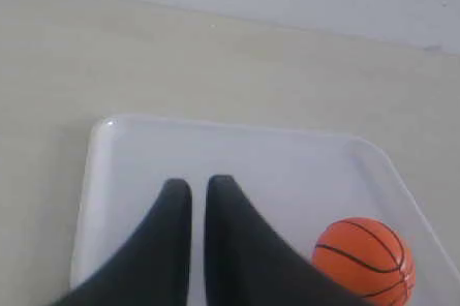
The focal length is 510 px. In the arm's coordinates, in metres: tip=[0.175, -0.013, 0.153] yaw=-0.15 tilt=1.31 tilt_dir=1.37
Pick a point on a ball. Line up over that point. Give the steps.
Ball: pixel (365, 264)
Spot straight below the gripper: below the picture
Offset right in the picture ≈ 0.119 m
Offset up in the picture ≈ 0.102 m
Picture right, in the arm's axes = (cos(yaw), sin(yaw)) = (cos(-0.15), sin(-0.15)) = (0.989, -0.149)
Picture up, in the arm's axes = (-sin(yaw), cos(yaw)) = (0.149, 0.989)
Move = offset right × picture right + offset up × picture up = 0.119 × (0.989, -0.149) + 0.102 × (0.149, 0.989) = (0.133, 0.083) m
New position = tip + move = (0.175, -0.013) + (0.133, 0.083) = (0.308, 0.070) m
Length of the move = √(0.133² + 0.083²) = 0.157 m
Already lined up (within 0.02 m)? 0.157 ≥ 0.02, so no
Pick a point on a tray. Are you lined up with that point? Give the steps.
Tray: pixel (232, 145)
Spot straight below the gripper: below the picture
Offset right in the picture ≈ 0.064 m
Offset up in the picture ≈ 0.257 m
Picture right, in the arm's axes = (cos(yaw), sin(yaw)) = (cos(-0.15), sin(-0.15)) = (0.989, -0.149)
Picture up, in the arm's axes = (-sin(yaw), cos(yaw)) = (0.149, 0.989)
Move = offset right × picture right + offset up × picture up = 0.064 × (0.989, -0.149) + 0.257 × (0.149, 0.989) = (0.102, 0.245) m
New position = tip + move = (0.175, -0.013) + (0.102, 0.245) = (0.277, 0.232) m
Length of the move = √(0.102² + 0.245²) = 0.265 m
Lined up (within 0.02 m)? 0.265 ≥ 0.02, so no
